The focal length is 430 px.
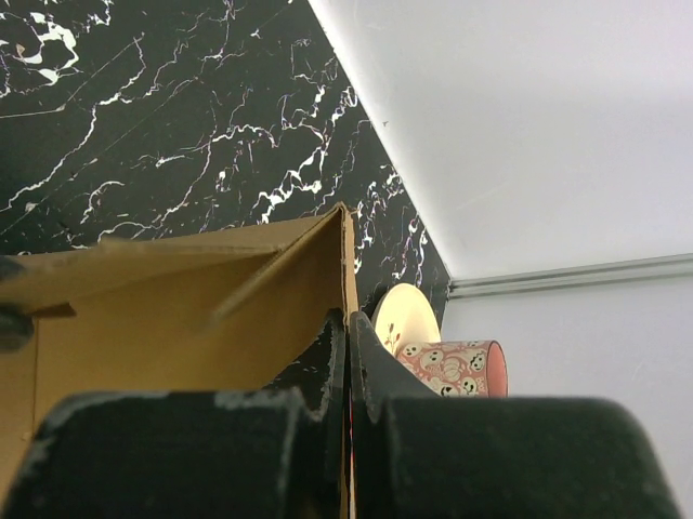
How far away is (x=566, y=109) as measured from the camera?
0.540m

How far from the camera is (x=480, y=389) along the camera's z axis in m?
0.459

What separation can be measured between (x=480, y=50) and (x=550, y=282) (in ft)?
1.347

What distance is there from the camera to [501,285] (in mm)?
777

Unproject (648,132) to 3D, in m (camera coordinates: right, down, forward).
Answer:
(0.377, -0.167, 0.532)

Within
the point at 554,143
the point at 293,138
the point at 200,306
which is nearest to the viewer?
the point at 200,306

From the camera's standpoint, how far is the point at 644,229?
0.635 meters

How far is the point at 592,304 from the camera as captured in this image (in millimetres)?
681

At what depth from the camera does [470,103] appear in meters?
0.571

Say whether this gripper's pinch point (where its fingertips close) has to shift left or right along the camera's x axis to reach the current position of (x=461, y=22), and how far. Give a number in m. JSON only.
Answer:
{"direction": "right", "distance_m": 0.134}

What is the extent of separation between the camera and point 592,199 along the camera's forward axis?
62.4 cm

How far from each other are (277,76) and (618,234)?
56.0 centimetres

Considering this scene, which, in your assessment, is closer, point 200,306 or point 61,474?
point 61,474

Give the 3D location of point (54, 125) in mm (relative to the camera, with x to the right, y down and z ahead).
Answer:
(-175, -82, 247)

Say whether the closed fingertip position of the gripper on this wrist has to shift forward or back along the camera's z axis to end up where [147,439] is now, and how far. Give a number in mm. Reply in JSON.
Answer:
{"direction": "back", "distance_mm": 118}

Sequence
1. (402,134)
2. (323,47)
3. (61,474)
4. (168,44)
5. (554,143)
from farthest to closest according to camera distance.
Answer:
(402,134), (554,143), (323,47), (168,44), (61,474)

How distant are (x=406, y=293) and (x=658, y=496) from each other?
555 mm

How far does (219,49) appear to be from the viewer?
367 mm

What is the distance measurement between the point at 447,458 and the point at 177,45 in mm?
380

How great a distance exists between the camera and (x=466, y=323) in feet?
2.533

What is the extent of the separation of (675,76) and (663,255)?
294 millimetres

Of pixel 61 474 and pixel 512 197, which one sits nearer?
pixel 61 474

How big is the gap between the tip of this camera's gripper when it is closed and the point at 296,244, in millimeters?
47

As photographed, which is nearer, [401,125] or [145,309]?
[145,309]

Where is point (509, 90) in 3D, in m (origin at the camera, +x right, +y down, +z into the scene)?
(0.205, -0.225, 0.543)

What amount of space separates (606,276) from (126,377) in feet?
2.357

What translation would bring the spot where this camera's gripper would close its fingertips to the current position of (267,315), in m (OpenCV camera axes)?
(-0.035, 0.003, 0.038)
